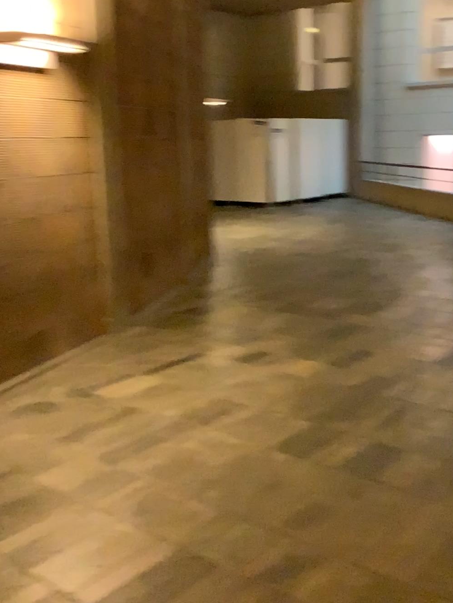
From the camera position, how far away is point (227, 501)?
317 centimetres

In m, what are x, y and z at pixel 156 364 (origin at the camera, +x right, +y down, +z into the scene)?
(-0.48, 0.43, 5.01)

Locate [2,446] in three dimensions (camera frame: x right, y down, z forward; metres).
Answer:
(-1.15, 0.74, 3.84)

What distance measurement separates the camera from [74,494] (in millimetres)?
3299

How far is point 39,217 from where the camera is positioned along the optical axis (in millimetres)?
4803

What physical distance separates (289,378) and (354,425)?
843 millimetres

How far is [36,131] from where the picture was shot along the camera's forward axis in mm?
4722

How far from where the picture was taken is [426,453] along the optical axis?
3.55m

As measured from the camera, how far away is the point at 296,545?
9.23 ft

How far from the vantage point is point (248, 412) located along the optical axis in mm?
4157

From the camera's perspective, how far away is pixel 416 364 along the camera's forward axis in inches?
190

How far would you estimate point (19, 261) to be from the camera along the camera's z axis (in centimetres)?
467

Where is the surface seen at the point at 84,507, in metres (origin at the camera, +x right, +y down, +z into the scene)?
(-0.60, 0.88, 3.18)
